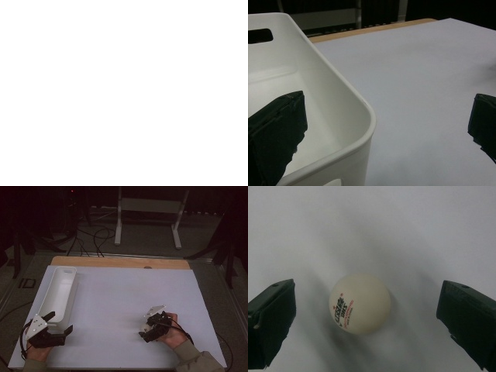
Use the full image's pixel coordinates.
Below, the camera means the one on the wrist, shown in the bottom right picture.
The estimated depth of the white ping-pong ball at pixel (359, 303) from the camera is 3.8in.
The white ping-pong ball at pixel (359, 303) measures 1.5in across.
